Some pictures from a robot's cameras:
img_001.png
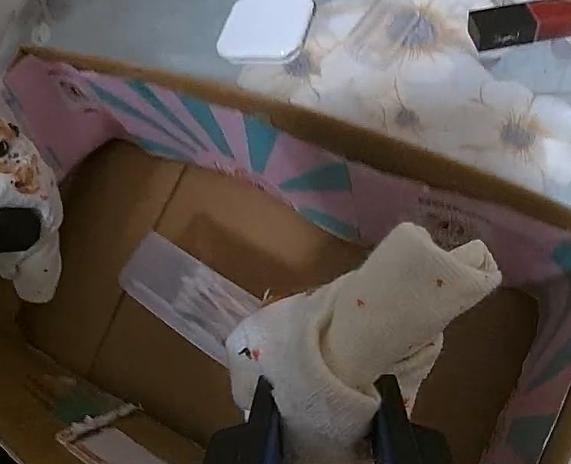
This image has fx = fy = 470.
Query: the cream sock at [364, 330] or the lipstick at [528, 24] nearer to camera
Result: The cream sock.
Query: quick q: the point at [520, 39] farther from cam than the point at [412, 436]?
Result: Yes.
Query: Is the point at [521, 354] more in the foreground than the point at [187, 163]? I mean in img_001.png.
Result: Yes.
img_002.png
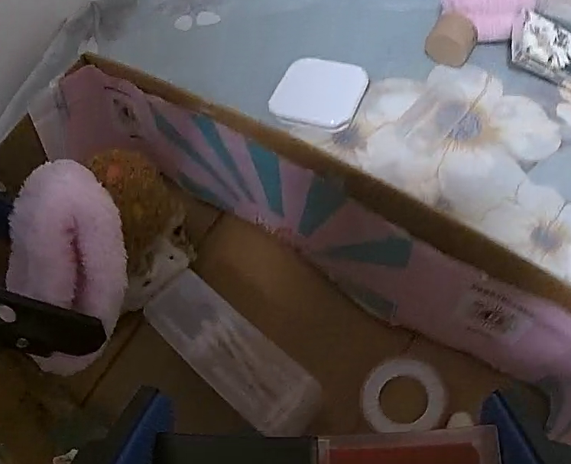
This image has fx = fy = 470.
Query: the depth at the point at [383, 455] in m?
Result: Approx. 0.090 m.
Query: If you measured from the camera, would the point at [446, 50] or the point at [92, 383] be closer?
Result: The point at [92, 383].
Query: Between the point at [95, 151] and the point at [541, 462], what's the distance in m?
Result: Approx. 0.264 m.
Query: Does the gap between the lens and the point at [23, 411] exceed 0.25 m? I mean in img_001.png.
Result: No.
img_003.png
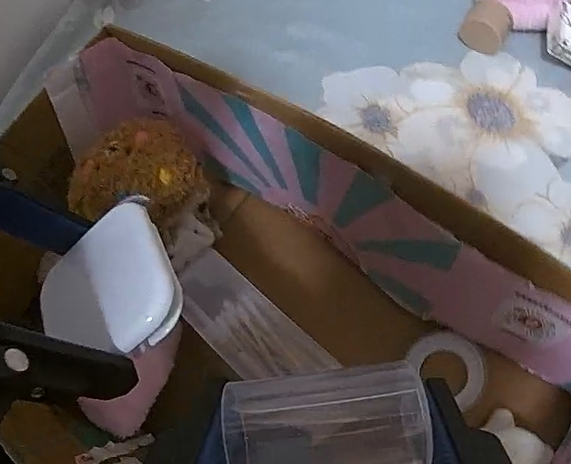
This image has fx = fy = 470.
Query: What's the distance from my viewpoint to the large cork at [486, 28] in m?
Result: Approx. 0.274 m.
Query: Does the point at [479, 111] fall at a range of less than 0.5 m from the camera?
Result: Yes.
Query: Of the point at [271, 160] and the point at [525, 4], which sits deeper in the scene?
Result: The point at [525, 4].
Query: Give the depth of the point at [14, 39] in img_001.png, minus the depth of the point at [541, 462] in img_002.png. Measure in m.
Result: 0.292 m.
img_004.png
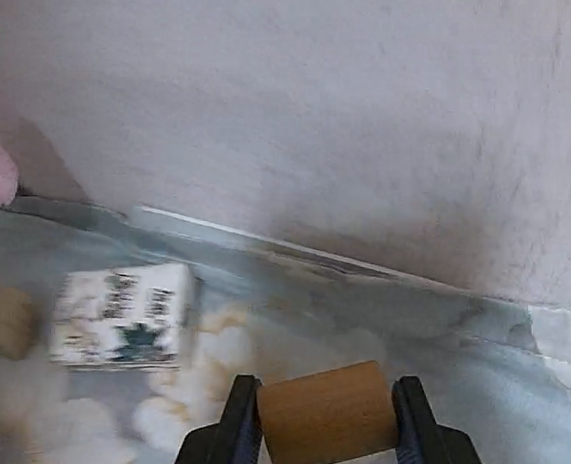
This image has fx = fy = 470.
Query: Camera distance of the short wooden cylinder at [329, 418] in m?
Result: Approx. 0.106 m.
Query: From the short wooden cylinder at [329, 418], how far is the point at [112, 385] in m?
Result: Approx. 0.127 m.
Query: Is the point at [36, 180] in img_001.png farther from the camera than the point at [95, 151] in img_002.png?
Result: No.
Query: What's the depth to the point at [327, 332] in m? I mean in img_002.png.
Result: Approx. 0.231 m.
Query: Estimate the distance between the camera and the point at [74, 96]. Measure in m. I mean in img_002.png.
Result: Approx. 0.236 m.
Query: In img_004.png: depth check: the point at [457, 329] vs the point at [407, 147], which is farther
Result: The point at [457, 329].
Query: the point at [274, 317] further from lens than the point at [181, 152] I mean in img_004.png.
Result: Yes.
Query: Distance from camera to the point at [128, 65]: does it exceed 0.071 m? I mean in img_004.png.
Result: Yes.
